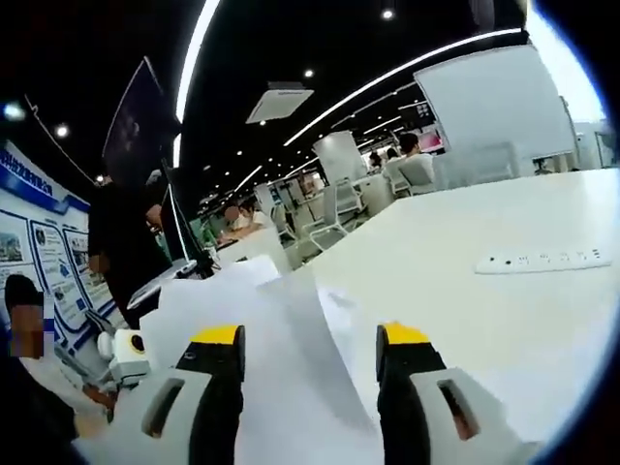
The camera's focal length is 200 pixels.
Q1. which of the surface at column 271, row 182 and the papers at column 291, row 387 does the camera see from farther away
A1. The surface at column 271, row 182

Q2. Camera distance of the surface at column 427, row 376?
A2. About 2.1 in

Q3. What is the distance between the camera and the surface at column 209, row 363?
A3. About 2.5 in

Q4. i need the depth for the surface at column 389, row 75
A4. About 109.9 in

Q5. Tell me which of the surface at column 295, row 96 and the surface at column 194, row 261 is more distant from the lens.
A5. The surface at column 295, row 96

Q6. The surface at column 422, row 244 is how far from the camera?
A6. About 16.0 in

